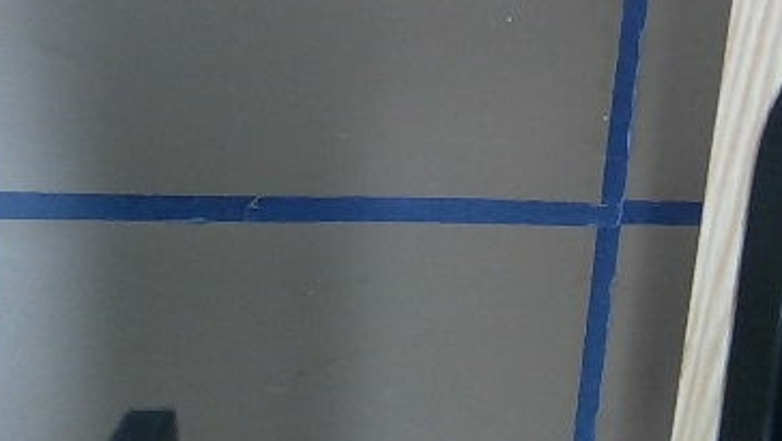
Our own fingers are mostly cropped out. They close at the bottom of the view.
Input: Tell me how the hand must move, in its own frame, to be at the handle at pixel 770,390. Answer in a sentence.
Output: The TCP reaches the handle at pixel 770,390 after a tool-frame translation of 37 mm right, 18 mm up and 23 mm back.
